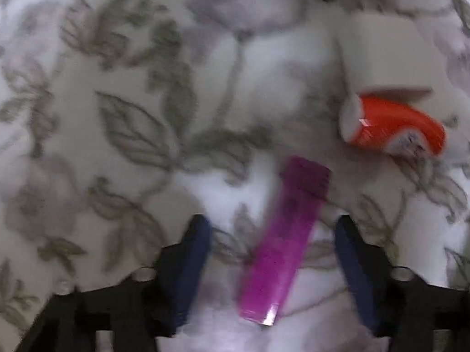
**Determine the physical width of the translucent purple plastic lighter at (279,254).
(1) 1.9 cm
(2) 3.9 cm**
1

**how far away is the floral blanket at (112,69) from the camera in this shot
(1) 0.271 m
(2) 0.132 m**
2

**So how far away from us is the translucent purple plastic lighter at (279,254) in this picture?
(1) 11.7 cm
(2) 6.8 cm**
1

